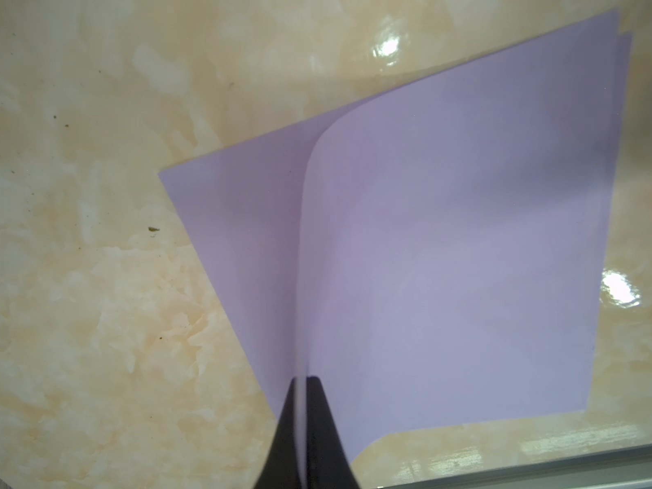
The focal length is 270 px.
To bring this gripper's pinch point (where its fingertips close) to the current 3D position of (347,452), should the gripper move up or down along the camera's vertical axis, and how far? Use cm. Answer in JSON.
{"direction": "down", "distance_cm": 9.8}

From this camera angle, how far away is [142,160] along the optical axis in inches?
5.02

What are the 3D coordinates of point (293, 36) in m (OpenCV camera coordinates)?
(-0.013, -0.079, 0.108)

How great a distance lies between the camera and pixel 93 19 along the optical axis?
0.10 metres

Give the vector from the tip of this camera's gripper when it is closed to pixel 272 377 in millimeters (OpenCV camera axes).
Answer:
(-30, 35, 88)

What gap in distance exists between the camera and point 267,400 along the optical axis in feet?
0.64

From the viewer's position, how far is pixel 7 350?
0.18 m

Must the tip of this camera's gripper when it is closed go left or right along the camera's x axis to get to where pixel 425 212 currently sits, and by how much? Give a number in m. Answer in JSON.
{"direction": "right", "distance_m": 0.053}

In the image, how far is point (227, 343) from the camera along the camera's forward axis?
6.81 inches

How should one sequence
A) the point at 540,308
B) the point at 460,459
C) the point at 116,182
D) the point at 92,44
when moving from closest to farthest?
the point at 92,44, the point at 116,182, the point at 540,308, the point at 460,459

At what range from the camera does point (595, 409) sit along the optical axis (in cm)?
19.1

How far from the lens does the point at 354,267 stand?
0.480 feet

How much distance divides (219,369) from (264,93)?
0.533 ft

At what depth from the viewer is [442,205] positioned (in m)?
0.13

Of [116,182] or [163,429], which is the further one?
[163,429]

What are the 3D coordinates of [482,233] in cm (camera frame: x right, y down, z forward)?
(7.5, -0.5, 13.8)

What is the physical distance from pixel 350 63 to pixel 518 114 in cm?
7.2

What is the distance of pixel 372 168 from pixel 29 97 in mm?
161

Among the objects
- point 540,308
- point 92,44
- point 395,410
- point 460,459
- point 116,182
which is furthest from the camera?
point 460,459

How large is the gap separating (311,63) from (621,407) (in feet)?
0.87

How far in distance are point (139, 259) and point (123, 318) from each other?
0.151 ft

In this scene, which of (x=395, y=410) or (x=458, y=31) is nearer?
(x=458, y=31)

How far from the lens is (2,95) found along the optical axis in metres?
0.12

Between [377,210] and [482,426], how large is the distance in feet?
0.56

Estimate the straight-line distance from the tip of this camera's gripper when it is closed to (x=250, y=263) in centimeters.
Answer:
7.4

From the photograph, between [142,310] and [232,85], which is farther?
[142,310]

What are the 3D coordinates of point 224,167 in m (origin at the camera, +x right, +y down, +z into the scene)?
(-0.049, -0.035, 0.129)
